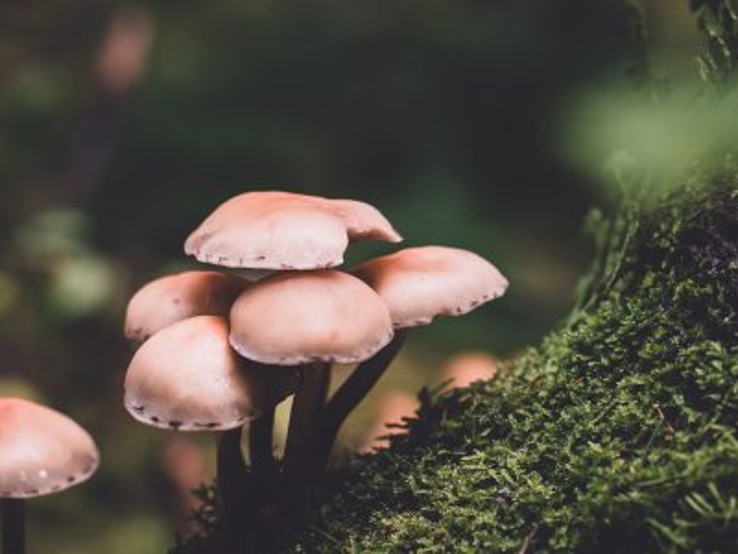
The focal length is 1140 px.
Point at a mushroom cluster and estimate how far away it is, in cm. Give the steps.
Location: (283, 337)
Opposite edges: (172, 429), (397, 233)
Size in pixels = √((397 - 172)² + (429 - 233)²) = 298 px
Physical size ≈ 6.5 cm
Depth = focal length × physical size / size in pixels = 1140 × 6.5 / 298 = 24.9 cm
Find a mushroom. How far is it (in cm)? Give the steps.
Location: (205, 396)
Opposite edges: (161, 331), (257, 469)
Size in pixels = √((257 - 161)² + (469 - 331)²) = 168 px
Physical size ≈ 3.6 cm
Depth = focal length × physical size / size in pixels = 1140 × 3.6 / 168 = 24.4 cm
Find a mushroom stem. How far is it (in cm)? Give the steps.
Location: (353, 396)
Opposite edges: (312, 462), (401, 329)
Size in pixels = √((401 - 312)² + (462 - 329)²) = 160 px
Physical size ≈ 4.0 cm
Depth = focal length × physical size / size in pixels = 1140 × 4.0 / 160 = 28.5 cm
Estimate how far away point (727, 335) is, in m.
0.237
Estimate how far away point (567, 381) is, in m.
0.255
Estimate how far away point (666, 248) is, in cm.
25.5
